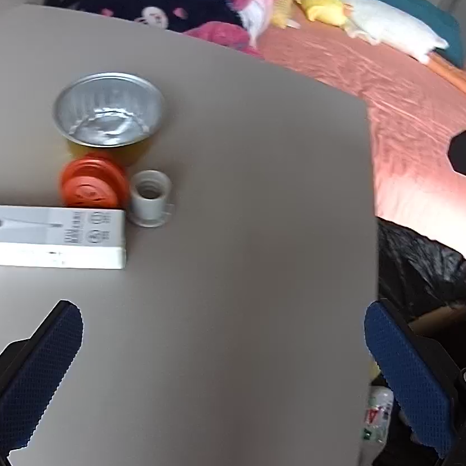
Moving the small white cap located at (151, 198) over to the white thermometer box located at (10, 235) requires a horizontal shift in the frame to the left.
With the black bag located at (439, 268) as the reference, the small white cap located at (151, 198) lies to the left in the picture.
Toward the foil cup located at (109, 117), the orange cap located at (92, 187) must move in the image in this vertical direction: up.
